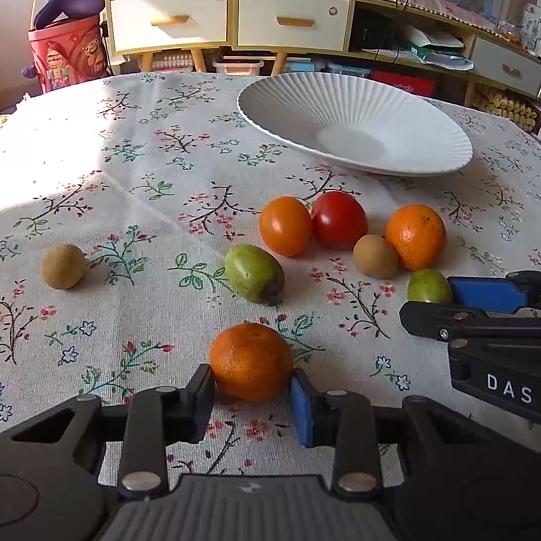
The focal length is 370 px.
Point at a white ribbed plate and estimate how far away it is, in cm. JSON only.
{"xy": [350, 121], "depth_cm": 33.7}
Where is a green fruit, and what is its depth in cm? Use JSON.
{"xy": [255, 275], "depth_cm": 18.8}
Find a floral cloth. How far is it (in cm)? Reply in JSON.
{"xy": [145, 170], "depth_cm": 27.6}
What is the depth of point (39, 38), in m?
0.828
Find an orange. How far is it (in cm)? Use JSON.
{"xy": [252, 361], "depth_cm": 14.0}
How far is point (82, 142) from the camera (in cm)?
30.4
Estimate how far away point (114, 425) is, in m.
0.093
